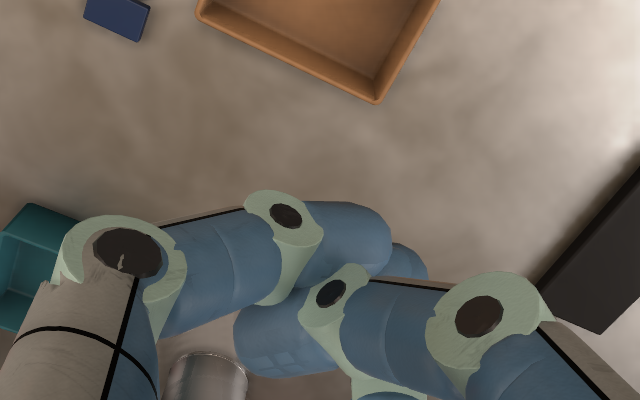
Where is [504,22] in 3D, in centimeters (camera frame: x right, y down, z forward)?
(9.6, -9.3, 30.1)

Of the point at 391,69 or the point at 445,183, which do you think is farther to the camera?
the point at 445,183

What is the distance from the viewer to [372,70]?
314 millimetres

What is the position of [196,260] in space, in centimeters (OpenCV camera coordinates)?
(-1.9, 0.9, 8.8)

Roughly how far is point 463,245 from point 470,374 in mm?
306

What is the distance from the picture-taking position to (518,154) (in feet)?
1.115

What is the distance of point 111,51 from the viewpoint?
31.5 cm

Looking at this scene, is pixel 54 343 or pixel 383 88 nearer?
pixel 54 343

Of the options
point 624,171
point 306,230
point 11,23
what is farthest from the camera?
point 624,171

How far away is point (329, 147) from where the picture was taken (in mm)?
341

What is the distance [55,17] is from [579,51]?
28.0 centimetres

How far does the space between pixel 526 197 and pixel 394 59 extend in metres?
0.131

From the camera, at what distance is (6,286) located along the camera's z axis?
396mm

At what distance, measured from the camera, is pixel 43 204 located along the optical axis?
0.368 m

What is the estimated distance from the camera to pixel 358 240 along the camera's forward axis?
115 mm

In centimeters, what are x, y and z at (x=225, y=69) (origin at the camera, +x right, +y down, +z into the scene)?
(-5.2, -7.2, 31.9)

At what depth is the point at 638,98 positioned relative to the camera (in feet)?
1.050

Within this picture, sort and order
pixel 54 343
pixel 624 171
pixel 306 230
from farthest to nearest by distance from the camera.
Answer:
1. pixel 624 171
2. pixel 306 230
3. pixel 54 343

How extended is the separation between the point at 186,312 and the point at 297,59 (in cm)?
21.5

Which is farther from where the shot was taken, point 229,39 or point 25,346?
point 229,39

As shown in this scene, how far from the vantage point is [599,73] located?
314 mm

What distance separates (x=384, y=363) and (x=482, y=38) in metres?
0.251

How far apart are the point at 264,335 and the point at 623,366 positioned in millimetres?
401
